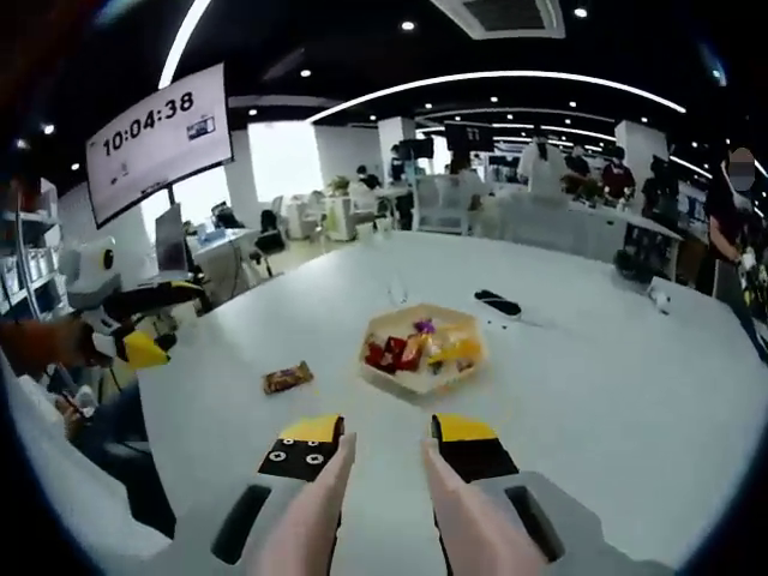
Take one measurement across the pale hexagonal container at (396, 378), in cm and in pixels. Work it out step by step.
Actual size ~ 19.6 cm
Edges: (366, 332), (479, 363)
Apparent size = sqrt((479 - 366)**2 + (363 - 332)**2) = 117 px
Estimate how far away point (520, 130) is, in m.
4.713
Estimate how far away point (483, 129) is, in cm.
229.8
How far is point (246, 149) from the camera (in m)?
3.780
